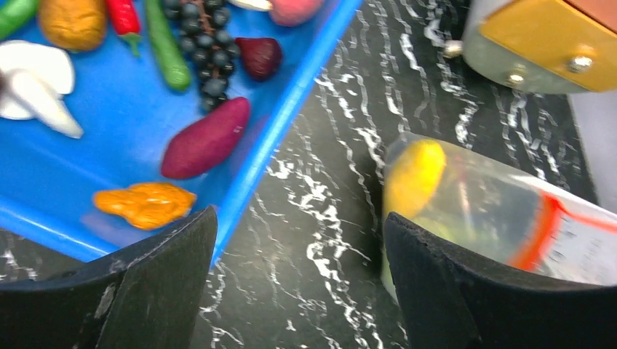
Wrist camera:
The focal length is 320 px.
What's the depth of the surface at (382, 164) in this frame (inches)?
Close to 17 inches.
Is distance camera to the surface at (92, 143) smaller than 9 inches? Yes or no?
no
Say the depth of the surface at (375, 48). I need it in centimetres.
The depth is 43 centimetres.
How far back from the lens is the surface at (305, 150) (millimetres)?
Roughly 401 millimetres from the viewpoint.
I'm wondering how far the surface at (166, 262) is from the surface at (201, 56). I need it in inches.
Estimated: 11 inches.
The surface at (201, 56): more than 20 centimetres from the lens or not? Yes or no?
yes
